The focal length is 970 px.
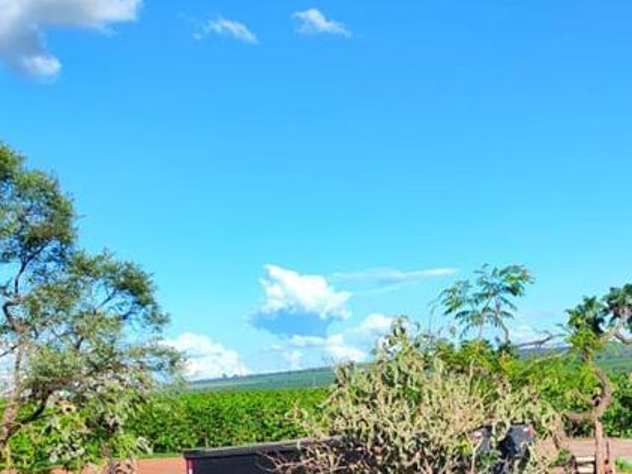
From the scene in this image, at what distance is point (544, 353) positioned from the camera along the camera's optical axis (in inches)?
490

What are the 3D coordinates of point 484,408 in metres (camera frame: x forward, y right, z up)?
(9.00, 1.57, -1.61)

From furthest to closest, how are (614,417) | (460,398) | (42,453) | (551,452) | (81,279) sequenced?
(81,279), (614,417), (42,453), (551,452), (460,398)

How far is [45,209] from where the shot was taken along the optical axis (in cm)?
2927

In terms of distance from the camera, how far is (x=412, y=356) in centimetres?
909

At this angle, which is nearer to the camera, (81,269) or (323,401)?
(323,401)

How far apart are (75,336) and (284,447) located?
406 inches

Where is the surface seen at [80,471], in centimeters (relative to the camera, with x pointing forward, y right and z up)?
(1536, -374, -373)

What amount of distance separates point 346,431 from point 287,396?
37.7 metres

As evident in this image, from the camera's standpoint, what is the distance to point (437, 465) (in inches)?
357

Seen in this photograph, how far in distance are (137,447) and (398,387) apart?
296 inches

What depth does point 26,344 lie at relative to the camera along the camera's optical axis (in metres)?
13.8

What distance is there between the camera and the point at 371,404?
9.02 meters

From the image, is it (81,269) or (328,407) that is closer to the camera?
(328,407)

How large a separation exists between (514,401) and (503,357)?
7.99ft

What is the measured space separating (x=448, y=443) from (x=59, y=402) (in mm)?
7086

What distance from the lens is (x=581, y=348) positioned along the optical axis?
12.4 metres

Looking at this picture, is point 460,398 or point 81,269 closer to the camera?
point 460,398

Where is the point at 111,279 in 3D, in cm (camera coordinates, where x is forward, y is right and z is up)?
(2987, -626, -132)

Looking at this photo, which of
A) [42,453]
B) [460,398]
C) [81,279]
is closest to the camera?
[460,398]

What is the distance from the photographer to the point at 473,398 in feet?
28.9

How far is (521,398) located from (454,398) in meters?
0.86

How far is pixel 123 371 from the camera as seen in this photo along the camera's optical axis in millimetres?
15253
